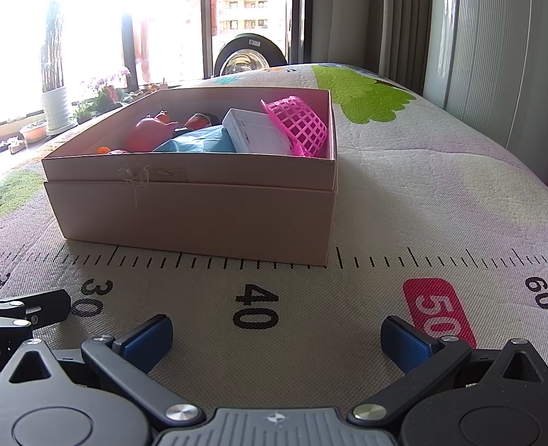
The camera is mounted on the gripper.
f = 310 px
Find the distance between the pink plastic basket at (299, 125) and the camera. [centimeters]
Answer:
25.9 cm.
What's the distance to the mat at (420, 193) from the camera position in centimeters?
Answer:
26.0 cm.
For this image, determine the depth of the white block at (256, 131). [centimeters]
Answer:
24.1 cm.
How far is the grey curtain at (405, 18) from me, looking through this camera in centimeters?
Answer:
56.8 cm.
